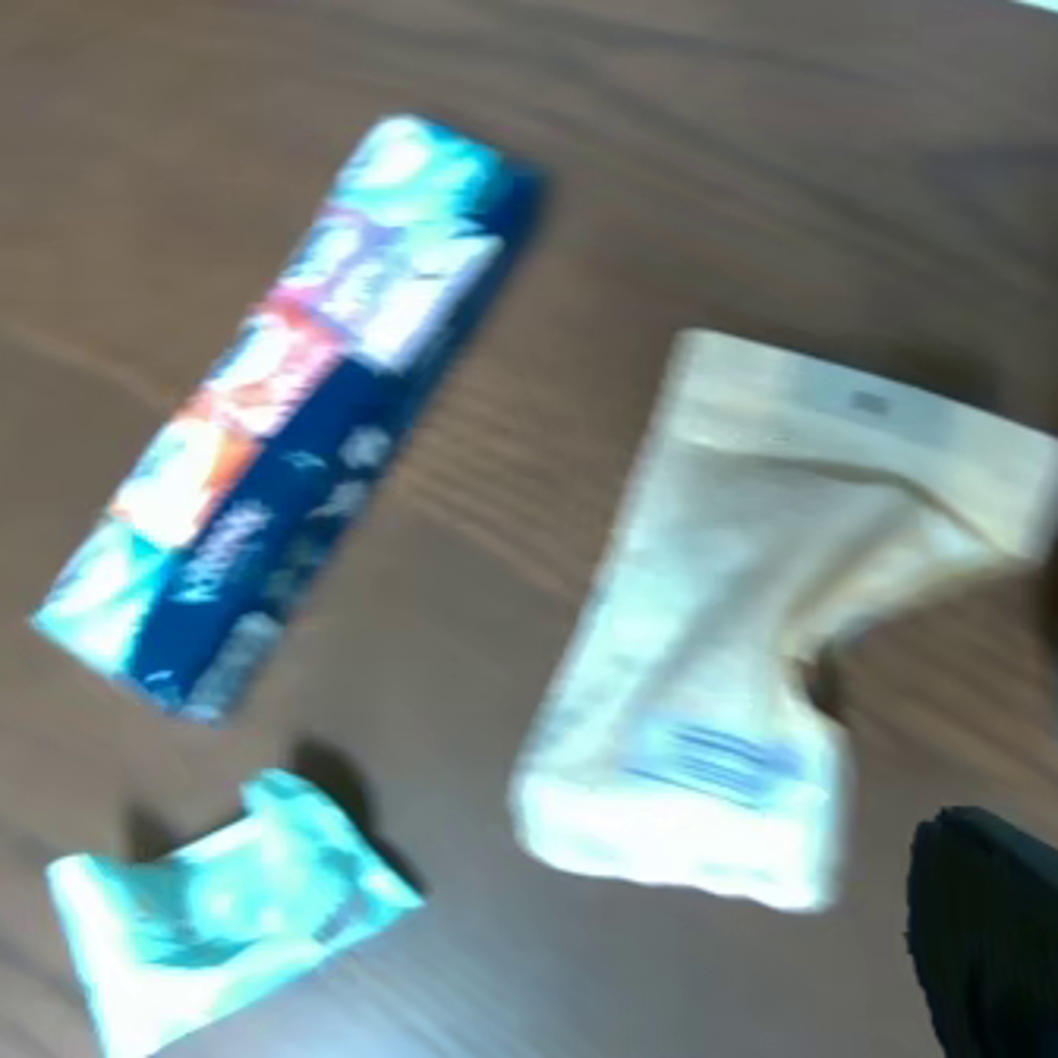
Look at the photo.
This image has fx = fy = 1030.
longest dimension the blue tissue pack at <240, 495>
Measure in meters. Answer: approx. 0.267 metres
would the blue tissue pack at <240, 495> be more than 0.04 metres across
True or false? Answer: true
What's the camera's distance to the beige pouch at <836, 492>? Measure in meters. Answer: approx. 0.389 metres
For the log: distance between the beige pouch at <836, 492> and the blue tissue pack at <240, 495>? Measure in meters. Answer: approx. 0.229 metres
